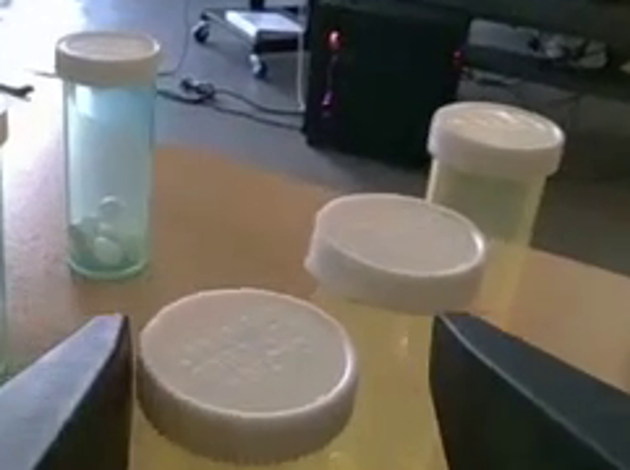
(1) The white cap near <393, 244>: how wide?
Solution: about 2.6 centimeters
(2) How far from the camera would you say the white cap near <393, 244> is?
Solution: about 12.9 centimeters
